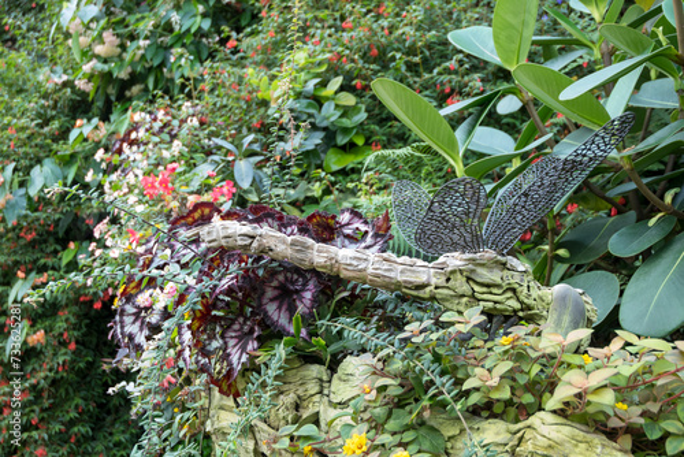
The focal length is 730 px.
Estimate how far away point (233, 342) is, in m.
1.699
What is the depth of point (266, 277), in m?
1.725
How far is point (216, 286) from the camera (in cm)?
172.3
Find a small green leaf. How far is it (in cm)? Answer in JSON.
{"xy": [609, 74], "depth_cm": 156.9}
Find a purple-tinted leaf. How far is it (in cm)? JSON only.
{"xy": [287, 297], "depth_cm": 170.1}
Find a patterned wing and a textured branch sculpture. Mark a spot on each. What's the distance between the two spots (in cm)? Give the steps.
Patterned wing: pixel (549, 185), depth ~ 143.3 cm
Textured branch sculpture: pixel (405, 272), depth ~ 147.0 cm
Gap in the image plane ~ 32.9 cm
Depth gap = 147.0 - 143.3 = 3.7 cm
Total distance = sqrt(gap in the image plane**2 + depth gap**2) = sqrt(32.9**2 + 3.7**2) = 33.1 cm
